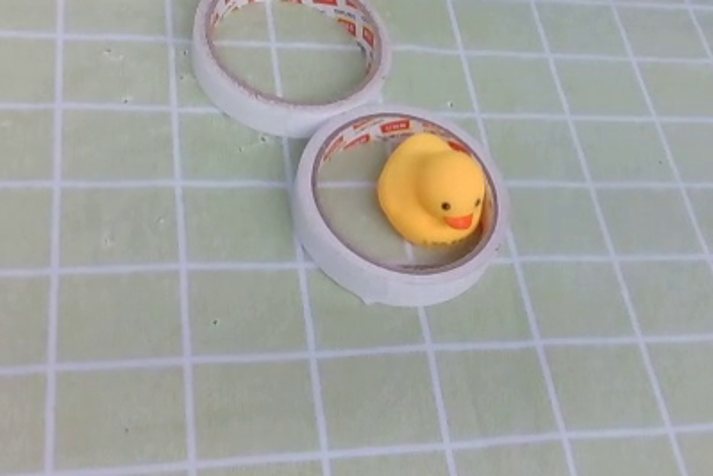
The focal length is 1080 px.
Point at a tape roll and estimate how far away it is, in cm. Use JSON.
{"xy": [279, 117], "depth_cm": 47.8}
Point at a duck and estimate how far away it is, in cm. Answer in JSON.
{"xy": [433, 185], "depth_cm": 44.7}
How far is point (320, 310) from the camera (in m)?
0.44
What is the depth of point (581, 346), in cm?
45.9
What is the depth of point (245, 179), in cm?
46.7
